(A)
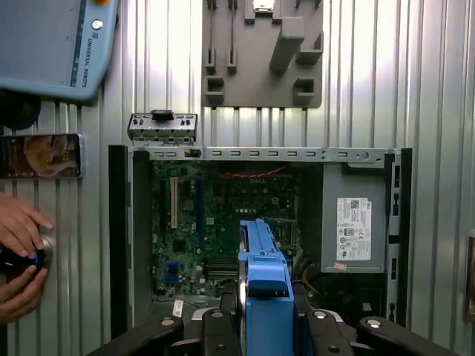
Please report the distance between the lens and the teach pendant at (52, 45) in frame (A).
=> That's 485mm.
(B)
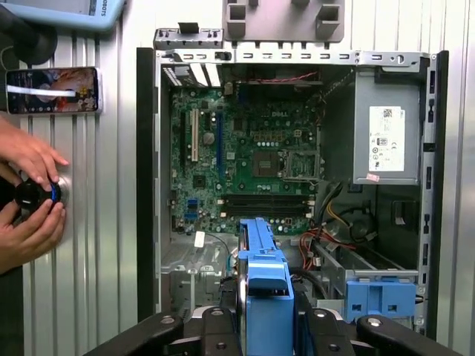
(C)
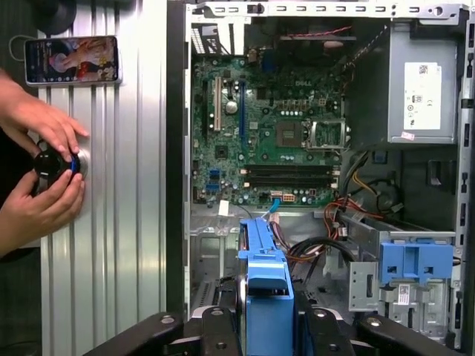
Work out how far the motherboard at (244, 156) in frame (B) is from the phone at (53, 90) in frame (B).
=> Roughly 351mm in a straight line.
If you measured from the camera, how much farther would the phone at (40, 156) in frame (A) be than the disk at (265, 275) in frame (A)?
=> Estimated 373mm.
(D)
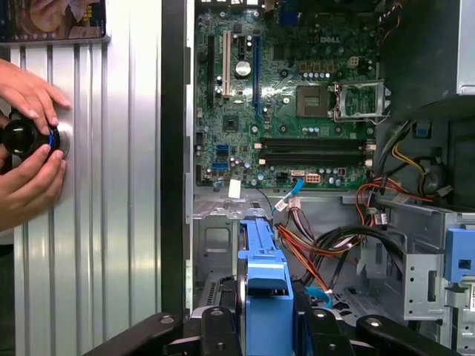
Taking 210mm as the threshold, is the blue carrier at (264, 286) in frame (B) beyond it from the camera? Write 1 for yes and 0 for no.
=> 0
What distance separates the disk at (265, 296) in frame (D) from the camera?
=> Estimated at 131mm.
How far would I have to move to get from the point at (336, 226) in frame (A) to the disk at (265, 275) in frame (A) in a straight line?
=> My estimate is 251mm.
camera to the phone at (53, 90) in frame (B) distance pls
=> 501mm from the camera.
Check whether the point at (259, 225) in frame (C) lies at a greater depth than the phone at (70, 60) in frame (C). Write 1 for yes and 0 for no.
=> 0
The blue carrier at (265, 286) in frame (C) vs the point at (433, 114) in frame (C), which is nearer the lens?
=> The blue carrier at (265, 286) in frame (C).
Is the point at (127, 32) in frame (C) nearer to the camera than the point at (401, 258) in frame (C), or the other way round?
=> That's the point at (401, 258) in frame (C).
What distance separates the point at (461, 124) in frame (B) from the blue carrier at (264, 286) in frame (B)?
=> About 551mm apart.
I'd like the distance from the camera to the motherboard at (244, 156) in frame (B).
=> Somewhere near 497mm.
